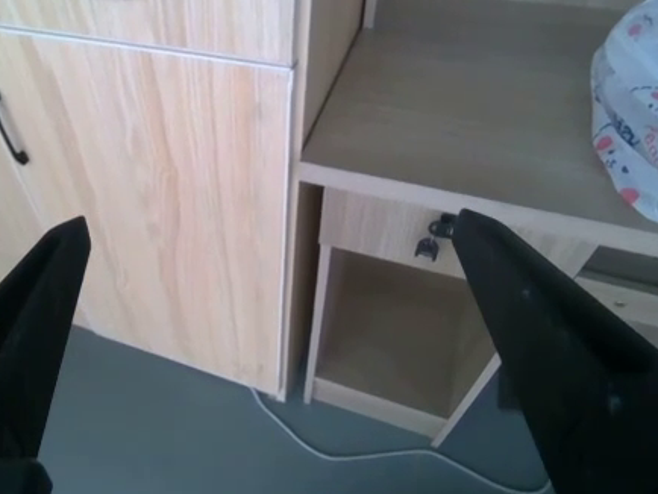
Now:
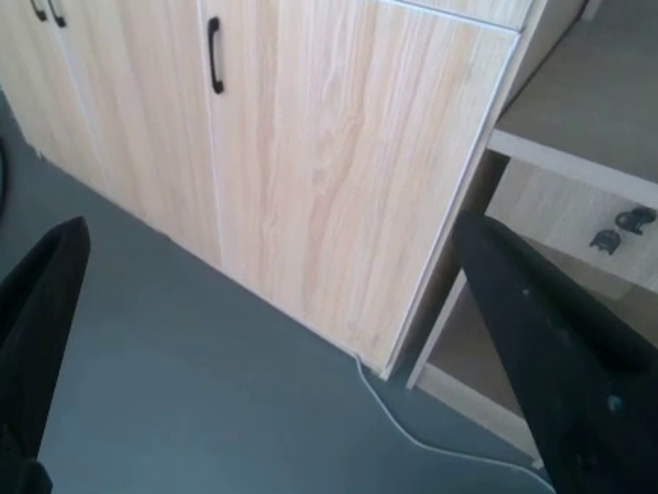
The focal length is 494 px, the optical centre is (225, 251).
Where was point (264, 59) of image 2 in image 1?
[58, 124]
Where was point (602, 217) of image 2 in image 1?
[418, 228]
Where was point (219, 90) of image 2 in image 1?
[23, 160]
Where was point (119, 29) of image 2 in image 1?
out of view
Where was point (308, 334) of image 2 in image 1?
[198, 375]
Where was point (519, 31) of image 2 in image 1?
[291, 66]
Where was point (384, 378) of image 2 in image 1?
[281, 400]
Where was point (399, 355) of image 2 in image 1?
[288, 377]
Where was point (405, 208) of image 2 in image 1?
[244, 247]
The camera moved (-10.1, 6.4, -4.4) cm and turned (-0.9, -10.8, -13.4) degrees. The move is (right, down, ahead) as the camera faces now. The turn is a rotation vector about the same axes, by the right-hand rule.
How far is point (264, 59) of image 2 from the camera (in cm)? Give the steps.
In image 1: (58, 124)
Lens distortion: small
Without the rotation = (58, 124) rotated by (0.9, 10.8, 13.4) degrees = (188, 97)
Parallax in x = 188 - 264 = -76 px
Pixels from centre = 188 - 225 = -37 px
Depth = (focal length · move right - pixels from centre · move ahead) / parallax = (494 · (-10.1) - (-37) · (-4.4)) / (-76) = (-4989.4 - 162.8) / (-76) = -5152.2 / (-76) = 67.8 cm
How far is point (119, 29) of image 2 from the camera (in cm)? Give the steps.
In image 1: out of view, so can't triangulate
Estimated depth ≈ 81.0 cm
